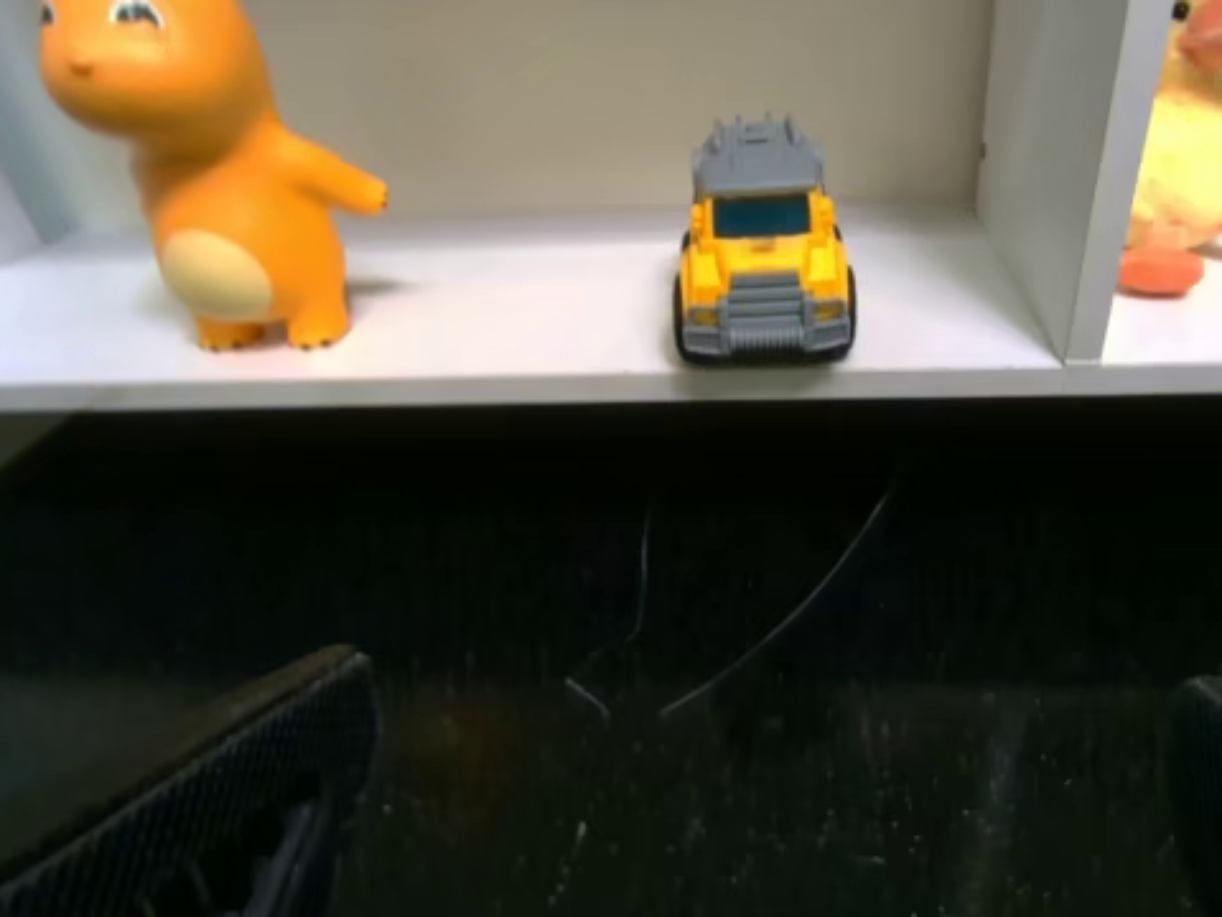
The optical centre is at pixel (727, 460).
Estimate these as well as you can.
With the camera at the origin and axes x right, y up, z backward, what are the coordinates of the toy truck in inches? (0.5, 2.0, -10.5)
